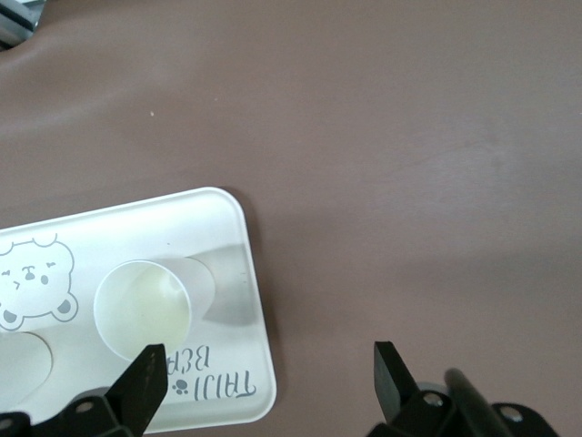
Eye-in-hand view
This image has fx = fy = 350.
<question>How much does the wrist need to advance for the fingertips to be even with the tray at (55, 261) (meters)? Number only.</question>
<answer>0.193</answer>
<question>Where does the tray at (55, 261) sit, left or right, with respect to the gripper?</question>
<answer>left</answer>
